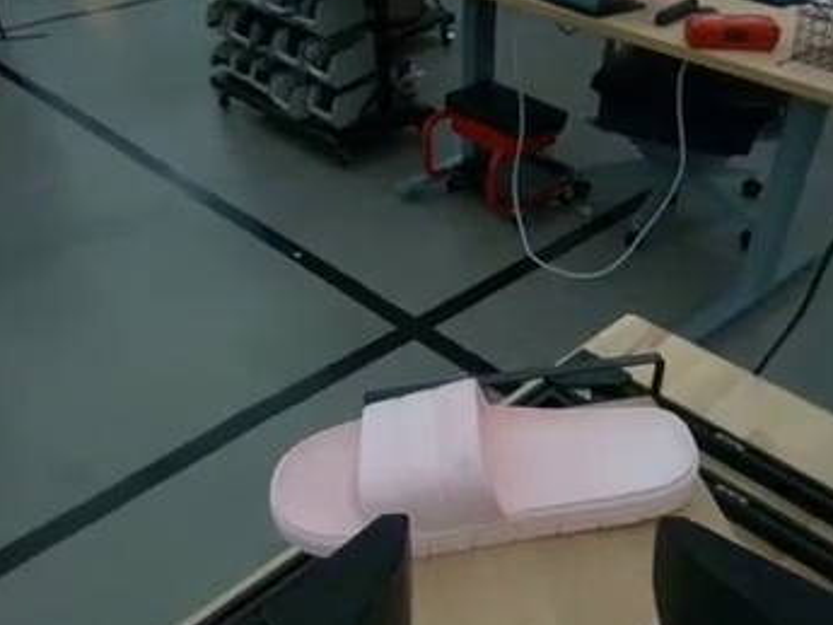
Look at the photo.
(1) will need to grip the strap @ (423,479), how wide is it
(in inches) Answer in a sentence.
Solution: The span of the strap @ (423,479) from edge to edge is 2.7 inches.
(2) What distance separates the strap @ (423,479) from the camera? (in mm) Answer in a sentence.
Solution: Seen from the camera, the strap @ (423,479) lies at a depth of 412 millimeters.
